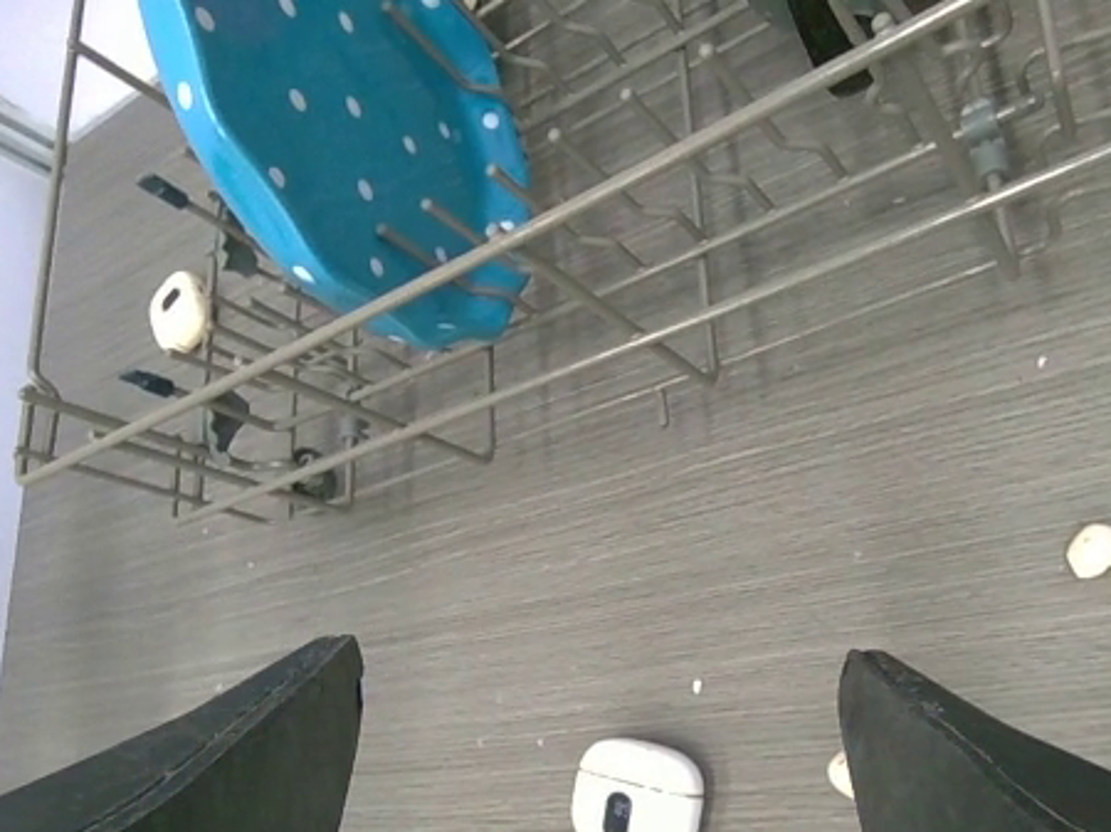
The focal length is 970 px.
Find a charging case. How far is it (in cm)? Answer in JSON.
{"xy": [640, 791], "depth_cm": 36.2}
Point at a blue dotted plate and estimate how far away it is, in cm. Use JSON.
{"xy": [327, 124], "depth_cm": 32.9}
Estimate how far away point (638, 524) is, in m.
0.414
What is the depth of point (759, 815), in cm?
35.9
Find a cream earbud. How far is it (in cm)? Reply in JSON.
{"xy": [1099, 549], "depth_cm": 30.2}
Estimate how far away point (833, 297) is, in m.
0.382
